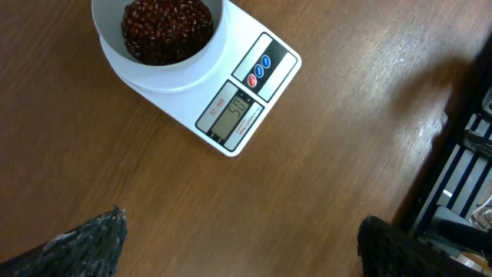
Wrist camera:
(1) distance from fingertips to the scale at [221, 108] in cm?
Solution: 21.4
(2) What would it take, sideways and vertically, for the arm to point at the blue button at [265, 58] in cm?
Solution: 2.3 right / 2.6 up
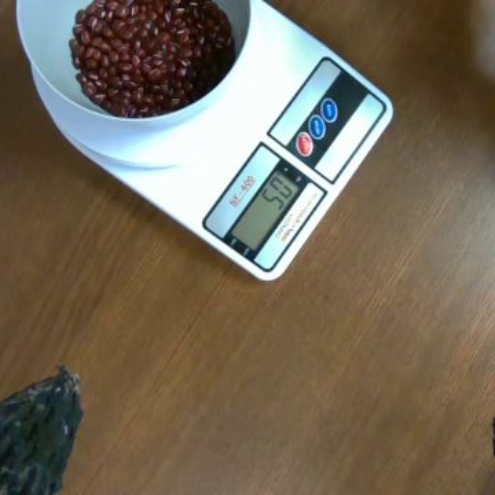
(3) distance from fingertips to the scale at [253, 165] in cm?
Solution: 22.0
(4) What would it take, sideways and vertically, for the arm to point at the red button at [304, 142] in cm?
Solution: 0.7 right / 0.4 up
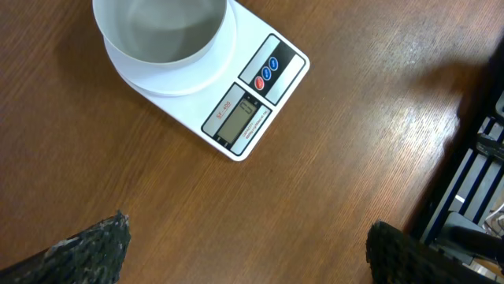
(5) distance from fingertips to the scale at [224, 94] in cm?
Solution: 21.9
